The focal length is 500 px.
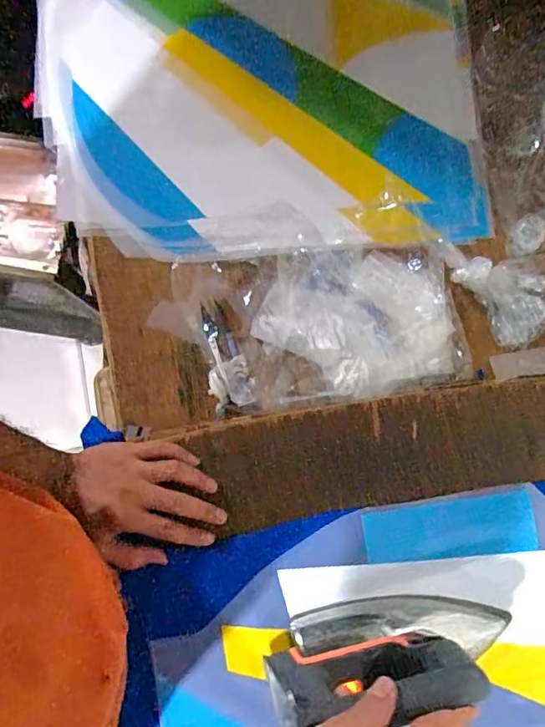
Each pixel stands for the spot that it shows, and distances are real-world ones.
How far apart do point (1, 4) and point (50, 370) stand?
88.2cm

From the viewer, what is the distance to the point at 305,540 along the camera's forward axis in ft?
1.602

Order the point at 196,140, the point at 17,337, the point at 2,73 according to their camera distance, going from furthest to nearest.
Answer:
the point at 17,337, the point at 2,73, the point at 196,140

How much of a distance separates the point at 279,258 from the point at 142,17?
34.7cm

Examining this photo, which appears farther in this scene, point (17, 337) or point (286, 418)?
point (17, 337)

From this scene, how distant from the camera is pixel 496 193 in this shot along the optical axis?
0.608m

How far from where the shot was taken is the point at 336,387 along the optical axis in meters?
0.550

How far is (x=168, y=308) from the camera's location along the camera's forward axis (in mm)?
559

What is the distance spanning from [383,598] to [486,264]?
364 mm

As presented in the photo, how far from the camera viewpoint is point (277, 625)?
0.475 m

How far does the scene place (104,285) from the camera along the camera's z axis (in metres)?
0.577

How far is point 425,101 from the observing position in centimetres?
79.5

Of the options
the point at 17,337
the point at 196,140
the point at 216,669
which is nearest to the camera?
the point at 216,669

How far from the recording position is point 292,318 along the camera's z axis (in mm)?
558

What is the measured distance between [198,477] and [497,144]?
51.8cm

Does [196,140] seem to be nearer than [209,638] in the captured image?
No

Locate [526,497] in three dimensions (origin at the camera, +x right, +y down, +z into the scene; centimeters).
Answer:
(25.3, 13.4, 49.4)

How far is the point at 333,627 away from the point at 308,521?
100mm

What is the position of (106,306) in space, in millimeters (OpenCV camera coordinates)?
(-191, -66, 571)

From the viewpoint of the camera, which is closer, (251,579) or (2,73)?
(251,579)

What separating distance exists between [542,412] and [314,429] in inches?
9.49

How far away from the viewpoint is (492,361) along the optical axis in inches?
22.40

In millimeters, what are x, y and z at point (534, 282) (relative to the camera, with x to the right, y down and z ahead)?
(302, -93, 571)
